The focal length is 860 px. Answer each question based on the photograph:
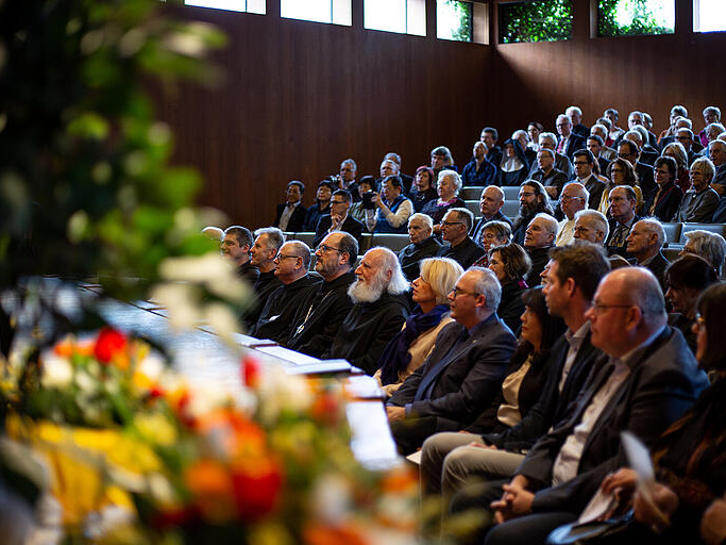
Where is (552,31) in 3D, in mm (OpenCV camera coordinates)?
(3391, -4315, 15450)

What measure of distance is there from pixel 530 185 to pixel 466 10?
8969 mm

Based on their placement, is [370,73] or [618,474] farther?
[370,73]

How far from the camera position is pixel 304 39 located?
13.3 metres

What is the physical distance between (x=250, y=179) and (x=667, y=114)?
7.34 meters

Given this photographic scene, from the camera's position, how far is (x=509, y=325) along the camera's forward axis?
15.7 feet

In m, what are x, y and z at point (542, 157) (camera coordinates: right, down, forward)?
(2.09, -1.34, 10.04)

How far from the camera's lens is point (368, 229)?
9.64 meters

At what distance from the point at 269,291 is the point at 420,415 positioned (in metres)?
2.90

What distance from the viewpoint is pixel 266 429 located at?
98cm

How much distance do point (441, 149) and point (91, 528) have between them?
10693mm

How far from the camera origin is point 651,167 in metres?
9.16

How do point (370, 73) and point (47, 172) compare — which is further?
point (370, 73)

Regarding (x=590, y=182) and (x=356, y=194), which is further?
(x=356, y=194)

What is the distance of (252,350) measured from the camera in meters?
3.76

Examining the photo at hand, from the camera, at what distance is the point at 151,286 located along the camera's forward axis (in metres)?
0.82

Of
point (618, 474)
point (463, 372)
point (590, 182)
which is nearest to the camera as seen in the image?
point (618, 474)

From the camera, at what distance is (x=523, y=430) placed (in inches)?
128

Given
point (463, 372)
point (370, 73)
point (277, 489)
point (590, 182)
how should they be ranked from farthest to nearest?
point (370, 73)
point (590, 182)
point (463, 372)
point (277, 489)

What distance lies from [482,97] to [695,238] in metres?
11.8

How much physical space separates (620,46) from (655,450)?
45.2 feet

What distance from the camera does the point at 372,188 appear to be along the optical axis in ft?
33.5

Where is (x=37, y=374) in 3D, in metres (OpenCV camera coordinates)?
(-0.40, 0.12, 1.06)
